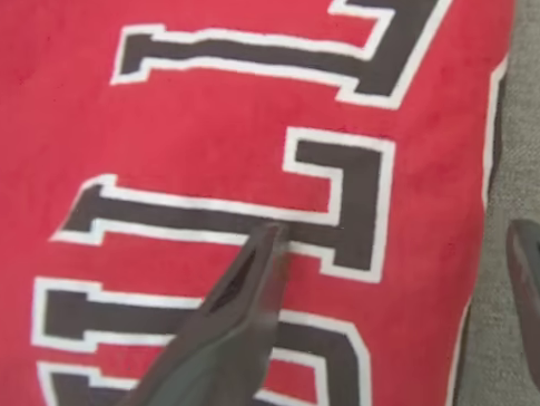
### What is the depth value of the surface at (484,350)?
11.7 cm

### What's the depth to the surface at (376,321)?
10.0 cm

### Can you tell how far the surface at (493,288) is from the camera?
11.8 cm

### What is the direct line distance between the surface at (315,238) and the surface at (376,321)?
2.0 cm

